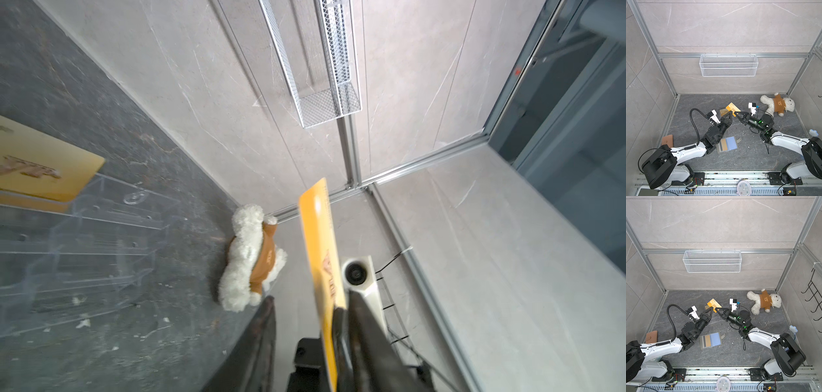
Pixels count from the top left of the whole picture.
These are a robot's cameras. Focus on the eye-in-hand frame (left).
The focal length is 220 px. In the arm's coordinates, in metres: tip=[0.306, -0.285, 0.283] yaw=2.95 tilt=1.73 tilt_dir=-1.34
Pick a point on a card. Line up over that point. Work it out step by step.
Card: at (321, 243)
Spot straight below the gripper: (313, 311)
Gap right in the picture ≈ -0.025 m, after correcting for the viewing angle (in raw pixels, the point is right of the landing spot)
Gap up in the picture ≈ 0.000 m
Picture right, in the arm's axes = (cos(yaw), sin(yaw)) = (cos(2.95), sin(2.95)) = (-0.982, 0.190)
Picture up, in the arm's axes = (-sin(yaw), cos(yaw)) = (-0.190, -0.982)
Move = gap right · picture right + gap up · picture up = -0.025 · (-0.982, 0.190) + 0.000 · (-0.190, -0.982) = (0.025, -0.005) m
Goal = tip + move = (0.306, -0.285) + (0.025, -0.005) = (0.331, -0.290) m
Distance to move = √(0.025² + (-0.005)²) = 0.025 m
Lined up before the move (within 0.02 m)? 0.025 ≥ 0.02, so no
